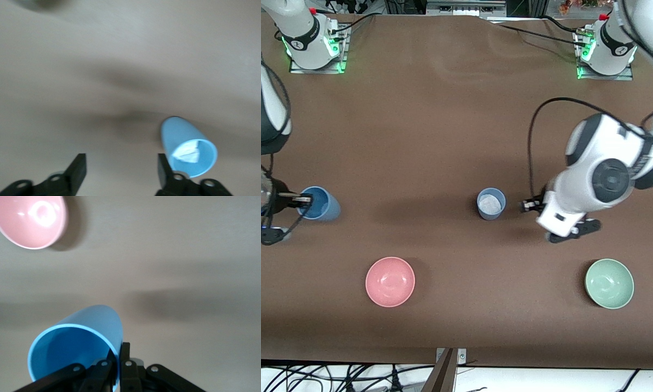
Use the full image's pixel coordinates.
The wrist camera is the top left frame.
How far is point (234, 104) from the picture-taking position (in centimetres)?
34.3

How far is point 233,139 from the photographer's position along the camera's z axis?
374 mm

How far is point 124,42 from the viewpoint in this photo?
28.9cm

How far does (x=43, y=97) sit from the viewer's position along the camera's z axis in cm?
31.5

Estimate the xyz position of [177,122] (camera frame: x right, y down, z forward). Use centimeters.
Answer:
(9.1, 4.6, 31.6)

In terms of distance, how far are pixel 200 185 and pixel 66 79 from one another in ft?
0.926

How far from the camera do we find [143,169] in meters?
0.389

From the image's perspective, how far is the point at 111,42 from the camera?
0.288 metres

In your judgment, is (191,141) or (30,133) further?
(30,133)

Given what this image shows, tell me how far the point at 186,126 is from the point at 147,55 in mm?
153

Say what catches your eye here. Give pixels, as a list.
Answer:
- cup [188, 145]

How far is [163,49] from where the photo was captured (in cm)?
29.8

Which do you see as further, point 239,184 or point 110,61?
point 239,184

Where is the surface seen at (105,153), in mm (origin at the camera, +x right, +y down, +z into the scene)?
(-60, 125, 367)

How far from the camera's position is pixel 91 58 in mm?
296

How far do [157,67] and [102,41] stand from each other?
0.113m

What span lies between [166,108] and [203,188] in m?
0.245

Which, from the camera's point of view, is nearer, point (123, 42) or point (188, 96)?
point (123, 42)
